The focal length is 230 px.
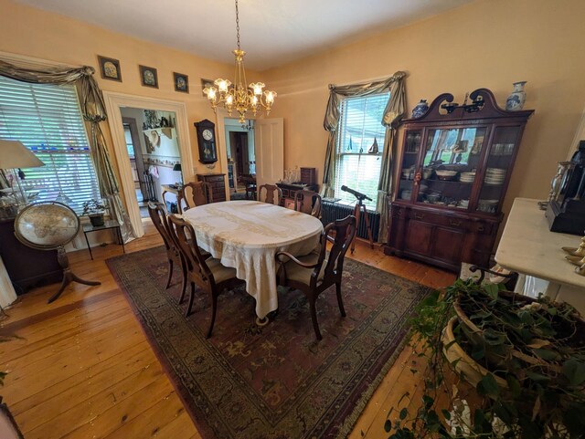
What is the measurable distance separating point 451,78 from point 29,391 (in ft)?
15.2

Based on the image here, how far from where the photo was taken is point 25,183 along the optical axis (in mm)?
2844

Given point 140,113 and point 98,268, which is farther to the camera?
point 140,113

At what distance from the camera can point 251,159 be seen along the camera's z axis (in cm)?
877

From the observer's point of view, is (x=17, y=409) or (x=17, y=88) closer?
(x=17, y=409)

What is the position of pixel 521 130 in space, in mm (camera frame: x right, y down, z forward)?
(2168, -840, 2168)

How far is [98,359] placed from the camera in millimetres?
1653

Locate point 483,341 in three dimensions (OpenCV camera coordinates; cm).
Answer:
(45, 29, 54)

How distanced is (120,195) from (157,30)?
2.38 metres

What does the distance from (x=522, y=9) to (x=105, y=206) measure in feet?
17.8

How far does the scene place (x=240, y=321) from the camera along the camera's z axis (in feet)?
6.54

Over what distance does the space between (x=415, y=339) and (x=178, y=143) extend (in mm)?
4395

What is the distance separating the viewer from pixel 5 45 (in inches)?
99.0

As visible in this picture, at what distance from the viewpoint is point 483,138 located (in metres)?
2.41

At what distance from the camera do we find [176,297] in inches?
91.3

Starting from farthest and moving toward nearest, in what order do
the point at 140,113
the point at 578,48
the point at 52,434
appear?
the point at 140,113 → the point at 578,48 → the point at 52,434

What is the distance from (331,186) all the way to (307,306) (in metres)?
2.34

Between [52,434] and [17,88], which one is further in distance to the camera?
[17,88]

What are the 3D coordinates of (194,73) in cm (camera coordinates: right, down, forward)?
(-169, -251, 393)

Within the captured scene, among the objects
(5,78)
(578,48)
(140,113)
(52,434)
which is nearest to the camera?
(52,434)

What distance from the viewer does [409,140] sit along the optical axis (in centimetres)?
296

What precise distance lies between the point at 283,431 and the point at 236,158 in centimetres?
859

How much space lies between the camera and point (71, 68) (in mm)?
2844
